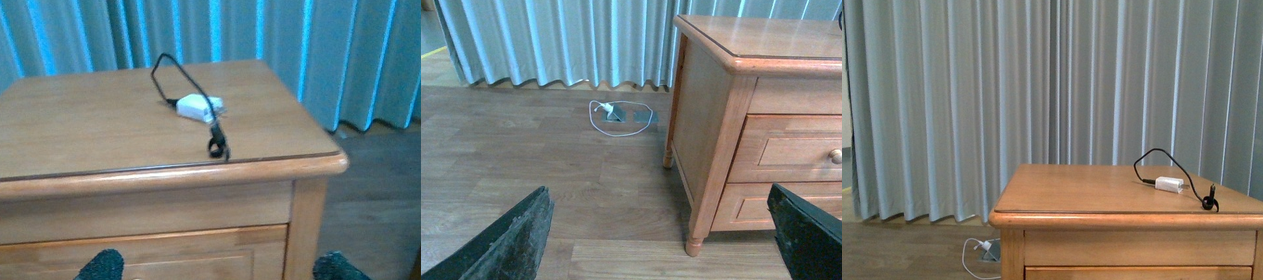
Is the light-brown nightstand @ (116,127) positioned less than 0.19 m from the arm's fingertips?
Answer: no
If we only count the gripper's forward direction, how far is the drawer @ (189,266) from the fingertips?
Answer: 0.261 m
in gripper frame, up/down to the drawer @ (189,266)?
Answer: down 0.251 m
